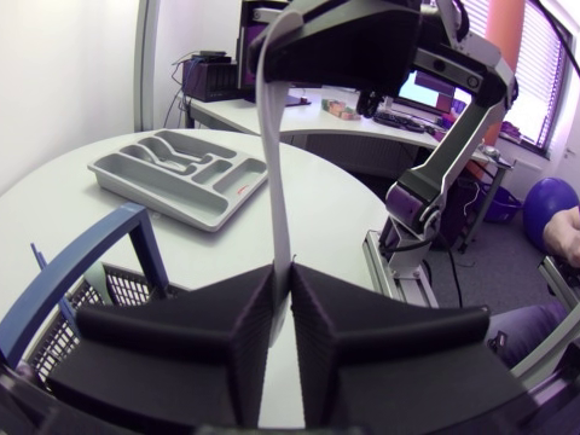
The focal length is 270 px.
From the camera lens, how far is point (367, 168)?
2355 mm

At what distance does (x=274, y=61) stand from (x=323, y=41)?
21mm

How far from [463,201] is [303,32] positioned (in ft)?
5.668

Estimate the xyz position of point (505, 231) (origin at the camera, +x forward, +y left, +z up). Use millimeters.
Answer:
(2084, -2121, -182)

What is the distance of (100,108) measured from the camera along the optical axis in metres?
0.823

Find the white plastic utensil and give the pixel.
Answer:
(274, 157)

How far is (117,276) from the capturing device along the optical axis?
0.726ft

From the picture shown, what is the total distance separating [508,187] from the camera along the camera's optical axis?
8.040 ft

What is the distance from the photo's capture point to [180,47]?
54.64 inches

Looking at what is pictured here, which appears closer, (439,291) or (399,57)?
(399,57)

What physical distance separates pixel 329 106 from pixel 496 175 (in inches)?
47.54

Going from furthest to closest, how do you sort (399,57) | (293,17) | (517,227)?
1. (517,227)
2. (399,57)
3. (293,17)

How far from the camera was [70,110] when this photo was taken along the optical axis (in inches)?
25.53

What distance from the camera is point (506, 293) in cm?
140.5

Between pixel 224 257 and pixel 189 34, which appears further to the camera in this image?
pixel 189 34

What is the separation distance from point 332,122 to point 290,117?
0.208 m

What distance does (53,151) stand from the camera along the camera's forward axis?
0.615 metres

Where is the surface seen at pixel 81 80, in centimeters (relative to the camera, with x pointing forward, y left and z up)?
(65.5, 72.5, 46.1)
